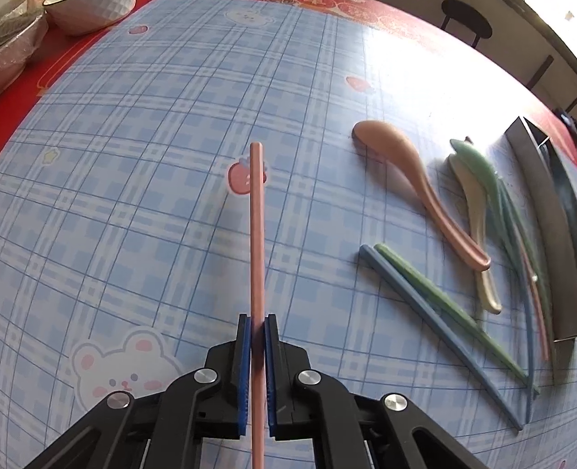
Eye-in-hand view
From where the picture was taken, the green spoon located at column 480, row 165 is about 189 millimeters away.
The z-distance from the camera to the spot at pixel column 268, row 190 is 172 millimeters.
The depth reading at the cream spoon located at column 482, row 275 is 169 millimeters.
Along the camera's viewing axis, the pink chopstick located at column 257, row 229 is 139 millimeters out.
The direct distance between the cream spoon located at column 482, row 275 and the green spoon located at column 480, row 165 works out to 89 millimeters.
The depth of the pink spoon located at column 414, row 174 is 186 millimeters.
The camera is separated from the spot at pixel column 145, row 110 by 185 millimeters.
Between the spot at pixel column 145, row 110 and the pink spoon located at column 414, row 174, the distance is 207 millimeters.
